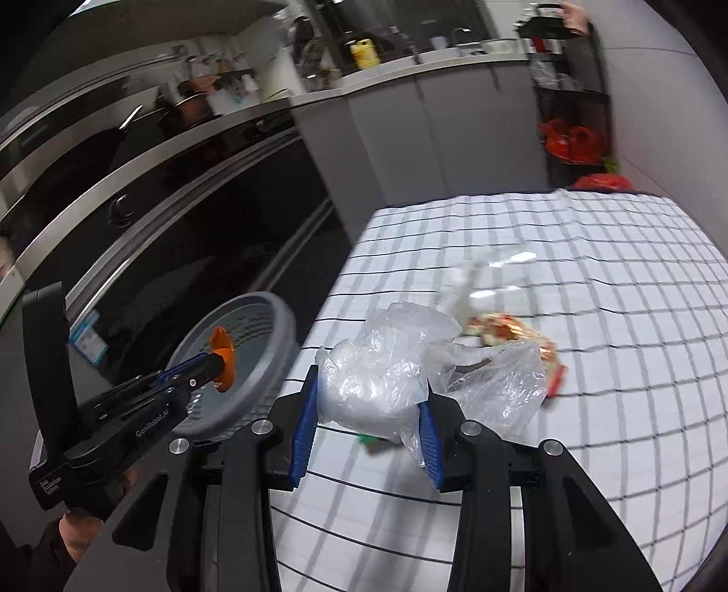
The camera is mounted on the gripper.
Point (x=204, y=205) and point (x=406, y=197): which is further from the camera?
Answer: point (x=406, y=197)
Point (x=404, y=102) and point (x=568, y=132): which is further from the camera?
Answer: point (x=404, y=102)
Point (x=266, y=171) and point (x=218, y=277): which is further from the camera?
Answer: point (x=266, y=171)
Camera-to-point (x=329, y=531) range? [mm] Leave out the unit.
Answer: 174
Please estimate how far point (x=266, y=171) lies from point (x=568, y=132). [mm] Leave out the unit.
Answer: 1005
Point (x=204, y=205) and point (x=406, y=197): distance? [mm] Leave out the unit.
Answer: 1129
